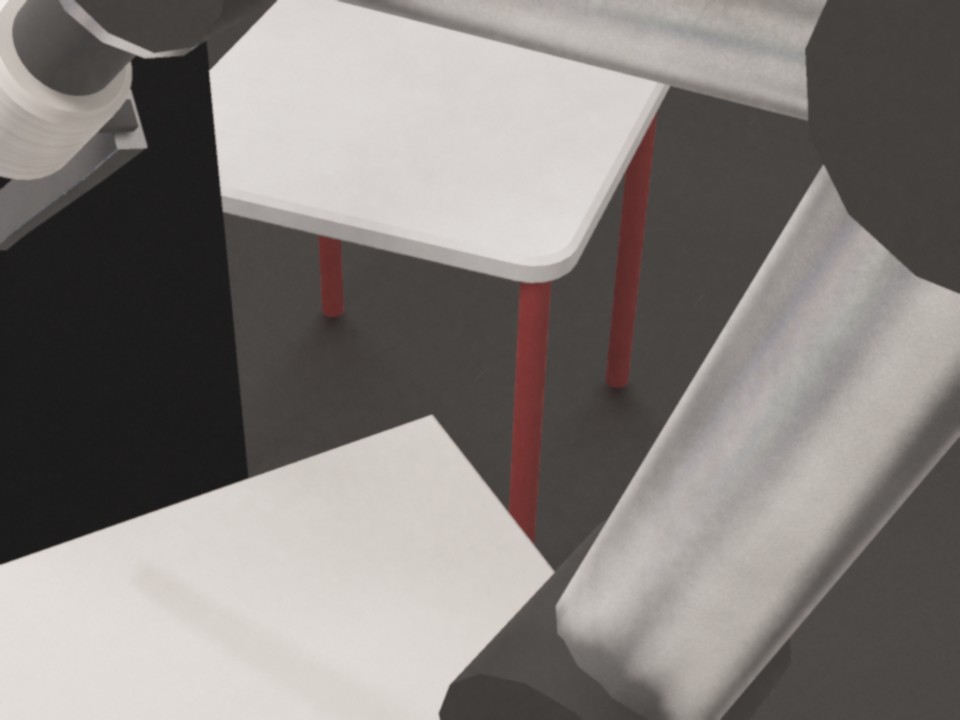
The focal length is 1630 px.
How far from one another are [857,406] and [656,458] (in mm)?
93

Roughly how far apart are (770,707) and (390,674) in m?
0.939

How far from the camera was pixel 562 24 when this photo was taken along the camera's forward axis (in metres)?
0.421

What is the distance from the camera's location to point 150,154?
1.144 m

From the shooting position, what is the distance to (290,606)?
2.626 ft

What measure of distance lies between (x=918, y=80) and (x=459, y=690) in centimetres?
31.0

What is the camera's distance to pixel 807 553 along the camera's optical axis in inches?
18.47

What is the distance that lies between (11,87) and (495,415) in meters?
1.369

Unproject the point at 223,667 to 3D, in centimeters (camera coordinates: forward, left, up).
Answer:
(77.0, 12.1, -14.6)

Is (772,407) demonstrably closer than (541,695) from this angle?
Yes

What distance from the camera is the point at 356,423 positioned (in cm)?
193.1

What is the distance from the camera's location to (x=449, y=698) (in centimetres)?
58.3

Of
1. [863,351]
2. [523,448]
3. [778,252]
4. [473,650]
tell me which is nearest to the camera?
[863,351]

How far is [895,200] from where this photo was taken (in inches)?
14.15

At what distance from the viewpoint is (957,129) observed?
341 millimetres

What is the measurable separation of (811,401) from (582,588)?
15.0 centimetres

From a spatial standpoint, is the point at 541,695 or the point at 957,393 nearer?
the point at 957,393

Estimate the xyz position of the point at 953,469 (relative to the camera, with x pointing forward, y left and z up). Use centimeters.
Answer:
(189.4, -55.1, -12.7)

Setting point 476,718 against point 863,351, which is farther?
point 476,718

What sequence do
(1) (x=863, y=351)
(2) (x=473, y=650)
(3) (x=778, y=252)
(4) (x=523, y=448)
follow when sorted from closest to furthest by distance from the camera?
(1) (x=863, y=351), (3) (x=778, y=252), (2) (x=473, y=650), (4) (x=523, y=448)

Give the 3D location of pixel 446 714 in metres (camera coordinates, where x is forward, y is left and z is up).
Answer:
(0.590, 0.012, -0.129)

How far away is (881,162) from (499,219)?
1.111 meters

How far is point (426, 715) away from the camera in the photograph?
752 mm
